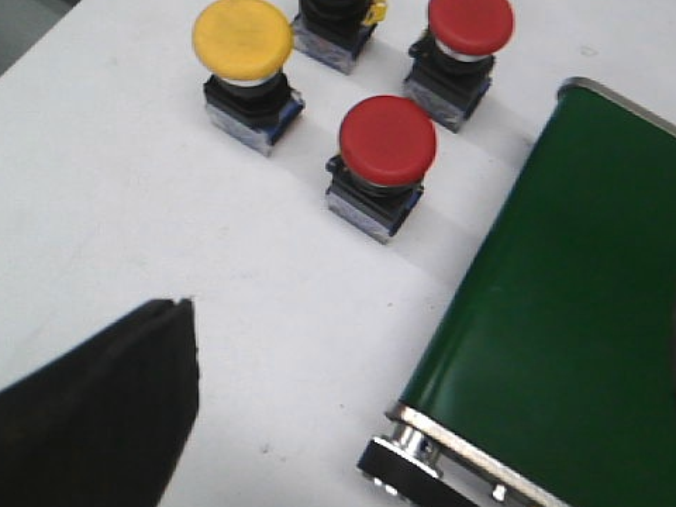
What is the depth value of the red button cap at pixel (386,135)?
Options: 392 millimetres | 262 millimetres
262 millimetres
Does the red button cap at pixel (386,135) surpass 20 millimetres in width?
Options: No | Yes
Yes
